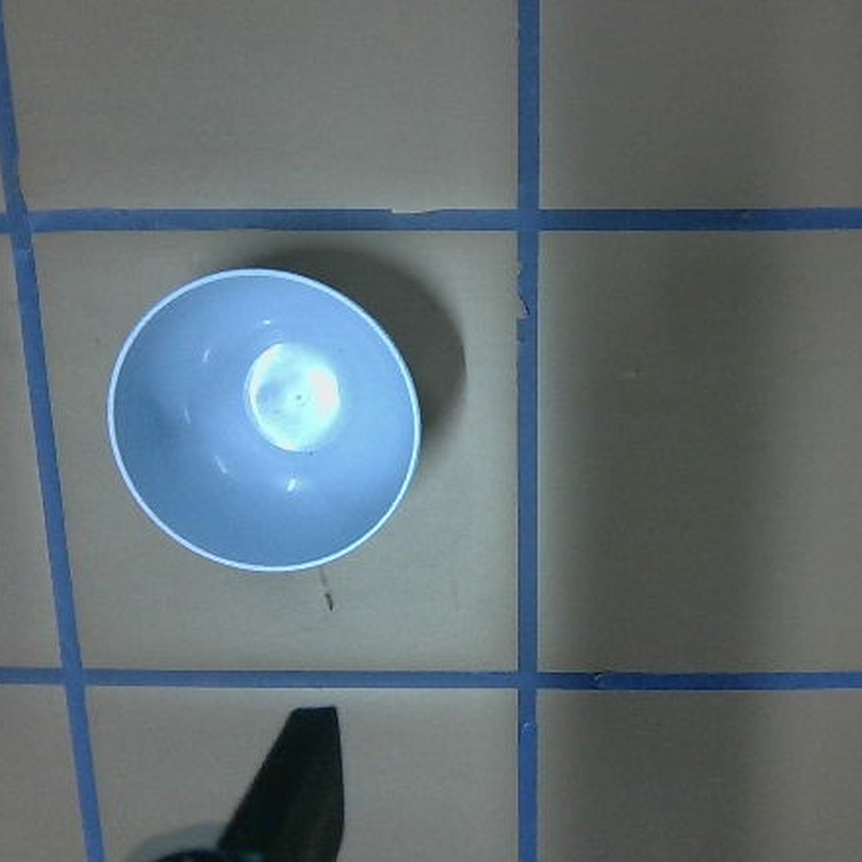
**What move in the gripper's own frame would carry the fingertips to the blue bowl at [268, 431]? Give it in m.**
0.149 left; 0.008 up; 0.290 forward

